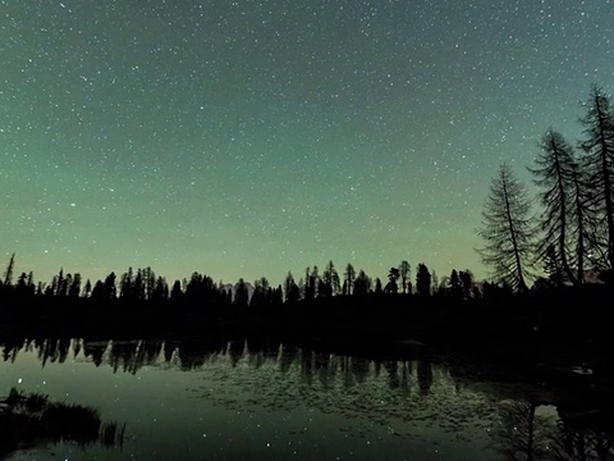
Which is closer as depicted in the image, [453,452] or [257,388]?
[453,452]

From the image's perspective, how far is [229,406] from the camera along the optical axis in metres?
17.0

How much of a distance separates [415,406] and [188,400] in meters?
10.1

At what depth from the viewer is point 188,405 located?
1720 cm

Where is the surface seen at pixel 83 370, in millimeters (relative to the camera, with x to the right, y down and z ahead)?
(-14686, 9245, 26311)

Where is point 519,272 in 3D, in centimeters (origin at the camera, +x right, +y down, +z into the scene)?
(1904, 375, 3522)

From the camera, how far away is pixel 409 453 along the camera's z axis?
37.3 feet

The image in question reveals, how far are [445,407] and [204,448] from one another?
10073mm

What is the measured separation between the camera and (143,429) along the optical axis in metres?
13.6

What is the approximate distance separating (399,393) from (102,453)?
1338cm

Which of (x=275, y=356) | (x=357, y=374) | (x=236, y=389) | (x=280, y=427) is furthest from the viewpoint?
(x=275, y=356)

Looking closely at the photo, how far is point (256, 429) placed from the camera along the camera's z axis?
13760 millimetres

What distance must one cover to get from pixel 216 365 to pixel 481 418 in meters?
20.9

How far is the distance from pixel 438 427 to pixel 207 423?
825 centimetres

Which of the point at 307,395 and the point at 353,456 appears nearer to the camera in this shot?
the point at 353,456

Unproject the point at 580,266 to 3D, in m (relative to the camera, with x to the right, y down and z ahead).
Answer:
(20.56, 2.77, 29.61)

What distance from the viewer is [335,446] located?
12132 mm

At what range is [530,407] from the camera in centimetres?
1584

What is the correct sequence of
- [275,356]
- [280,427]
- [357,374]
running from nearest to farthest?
[280,427] → [357,374] → [275,356]

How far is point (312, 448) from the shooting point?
39.2ft

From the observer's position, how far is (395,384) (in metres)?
21.9

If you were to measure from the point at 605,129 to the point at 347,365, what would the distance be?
25148 millimetres

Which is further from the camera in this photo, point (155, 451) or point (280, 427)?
point (280, 427)
